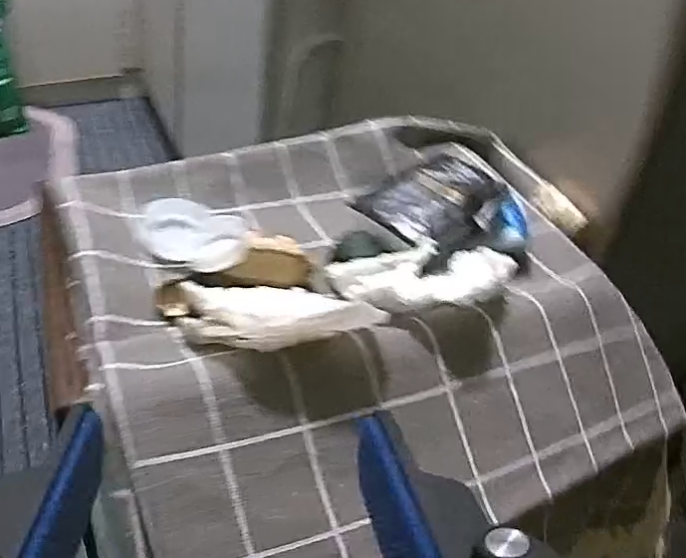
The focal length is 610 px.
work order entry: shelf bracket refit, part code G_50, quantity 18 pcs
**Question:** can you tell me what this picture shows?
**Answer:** A slightly blurry view of a cloth-covered table with a pile of crumpled wrappers, scraps and a clear plastic-looking item on it, with blue-edged gripper fingers in front.

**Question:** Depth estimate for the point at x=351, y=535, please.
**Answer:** 21.2 centimeters

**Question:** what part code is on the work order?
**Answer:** The part code is G_50.

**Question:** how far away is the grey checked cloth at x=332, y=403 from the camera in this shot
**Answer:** 23.2 centimeters

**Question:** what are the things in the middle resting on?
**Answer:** They're on a table covered with a grey cloth that has a white grid pattern.

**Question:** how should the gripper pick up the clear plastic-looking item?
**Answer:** gently, by the rim, without squeezing hard

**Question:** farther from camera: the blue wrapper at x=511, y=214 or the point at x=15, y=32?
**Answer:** the point at x=15, y=32

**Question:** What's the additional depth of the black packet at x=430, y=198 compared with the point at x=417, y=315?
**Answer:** 4.3 centimeters

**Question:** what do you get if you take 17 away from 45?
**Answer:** 45 minus 17 is 28.

